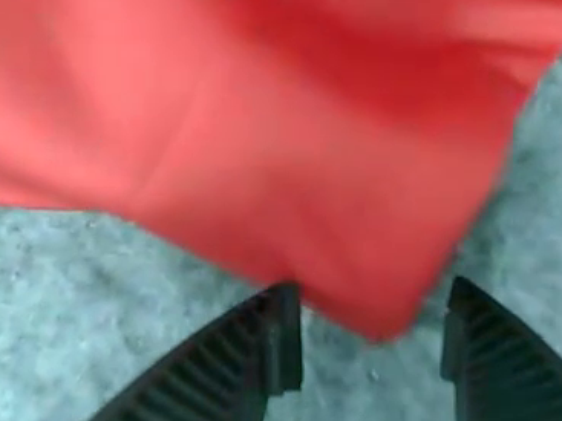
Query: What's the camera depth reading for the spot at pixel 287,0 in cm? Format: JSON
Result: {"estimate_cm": 12.5}
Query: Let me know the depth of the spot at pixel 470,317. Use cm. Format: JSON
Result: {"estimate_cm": 11.7}
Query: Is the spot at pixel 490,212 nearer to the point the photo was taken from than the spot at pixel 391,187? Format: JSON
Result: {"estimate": false}
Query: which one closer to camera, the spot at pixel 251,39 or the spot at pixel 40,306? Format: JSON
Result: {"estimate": "spot at pixel 251,39"}
